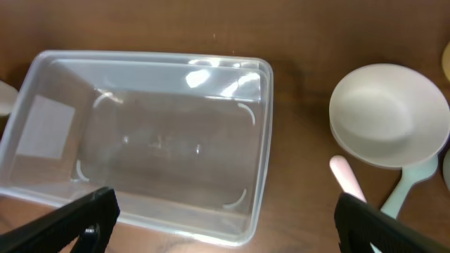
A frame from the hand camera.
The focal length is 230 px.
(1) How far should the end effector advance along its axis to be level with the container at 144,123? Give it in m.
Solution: 0.256 m.
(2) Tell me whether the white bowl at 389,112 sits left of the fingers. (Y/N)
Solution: N.
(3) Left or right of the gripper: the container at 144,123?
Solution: Left.
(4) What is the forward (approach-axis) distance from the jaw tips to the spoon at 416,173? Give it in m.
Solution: 0.150 m.
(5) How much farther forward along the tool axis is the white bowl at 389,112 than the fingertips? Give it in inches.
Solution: 8.1 in.
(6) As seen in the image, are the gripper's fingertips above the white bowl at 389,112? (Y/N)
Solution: N.
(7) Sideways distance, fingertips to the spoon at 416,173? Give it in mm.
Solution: Right: 228 mm.
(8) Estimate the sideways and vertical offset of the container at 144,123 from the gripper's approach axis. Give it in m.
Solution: Left: 0.125 m and down: 0.075 m.
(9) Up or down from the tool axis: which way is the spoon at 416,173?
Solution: Down.
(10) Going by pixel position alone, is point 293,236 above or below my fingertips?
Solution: Below.
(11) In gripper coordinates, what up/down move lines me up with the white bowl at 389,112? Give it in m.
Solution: Down: 0.035 m.
